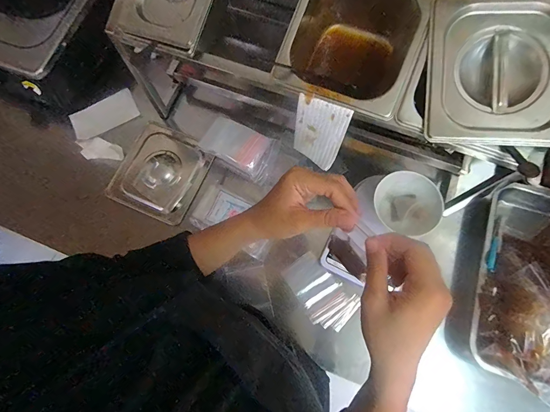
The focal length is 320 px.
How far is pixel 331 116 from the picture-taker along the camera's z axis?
16.23 inches

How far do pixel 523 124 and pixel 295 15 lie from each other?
0.989ft

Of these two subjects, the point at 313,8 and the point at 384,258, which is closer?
the point at 384,258

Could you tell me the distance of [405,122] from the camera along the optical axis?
389 mm

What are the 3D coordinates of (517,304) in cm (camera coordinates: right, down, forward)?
(36.3, 14.8, 48.0)

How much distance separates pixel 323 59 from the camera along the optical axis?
1.633ft

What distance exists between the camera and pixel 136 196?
0.602 metres

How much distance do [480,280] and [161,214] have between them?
0.557 m

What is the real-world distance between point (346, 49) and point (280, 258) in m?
0.352

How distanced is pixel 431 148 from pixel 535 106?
20.7cm

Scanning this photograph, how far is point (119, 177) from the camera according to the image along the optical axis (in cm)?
61.1

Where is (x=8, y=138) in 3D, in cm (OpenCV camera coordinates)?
(-61.7, -15.7, 74.3)

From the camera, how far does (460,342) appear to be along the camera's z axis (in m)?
0.553

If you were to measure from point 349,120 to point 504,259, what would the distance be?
388 millimetres

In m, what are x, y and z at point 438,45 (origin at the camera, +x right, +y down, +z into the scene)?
(0.196, -0.193, 0.384)

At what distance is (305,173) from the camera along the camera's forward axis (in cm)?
31.9

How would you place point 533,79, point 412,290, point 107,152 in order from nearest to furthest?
1. point 412,290
2. point 533,79
3. point 107,152

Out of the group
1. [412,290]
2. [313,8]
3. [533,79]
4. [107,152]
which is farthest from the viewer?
[107,152]

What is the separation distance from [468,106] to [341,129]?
149 mm

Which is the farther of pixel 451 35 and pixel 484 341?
pixel 484 341

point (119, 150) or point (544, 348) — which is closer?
point (544, 348)

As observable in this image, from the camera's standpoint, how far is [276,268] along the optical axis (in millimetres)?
557

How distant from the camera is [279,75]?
0.411m
